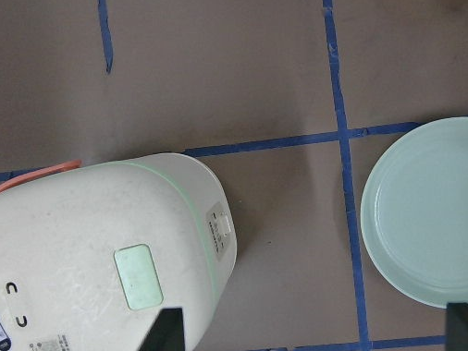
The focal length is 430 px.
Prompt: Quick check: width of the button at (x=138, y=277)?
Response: 2.6 cm

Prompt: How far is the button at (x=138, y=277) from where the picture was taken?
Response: 30.0 cm

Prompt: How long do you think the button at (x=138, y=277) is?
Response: 4.5 cm

